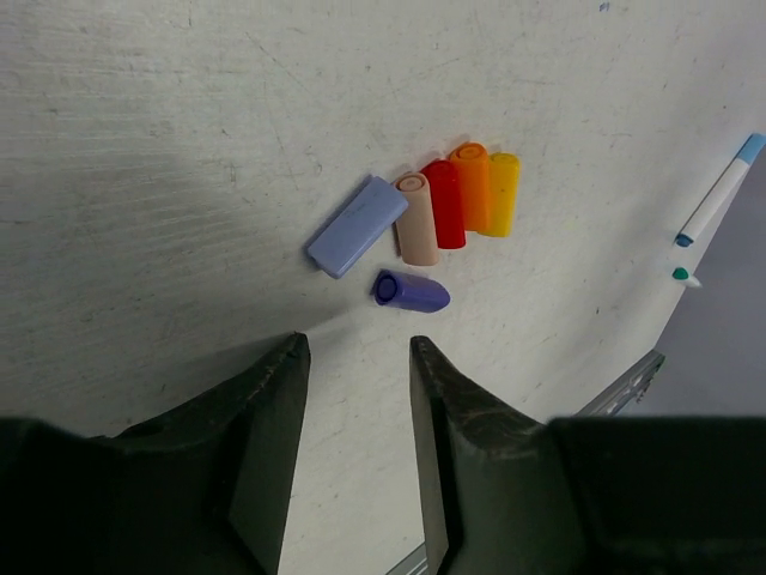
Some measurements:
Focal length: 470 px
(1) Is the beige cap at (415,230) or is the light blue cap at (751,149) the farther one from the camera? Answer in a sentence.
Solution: It would be the light blue cap.
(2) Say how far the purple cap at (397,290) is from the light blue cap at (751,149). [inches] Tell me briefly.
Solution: approx 17.1 inches
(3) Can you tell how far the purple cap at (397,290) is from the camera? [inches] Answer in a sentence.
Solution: I'd say 6.3 inches.
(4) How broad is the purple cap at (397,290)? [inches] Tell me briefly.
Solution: 0.5 inches wide.
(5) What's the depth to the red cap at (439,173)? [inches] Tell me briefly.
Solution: About 5.8 inches from the camera.
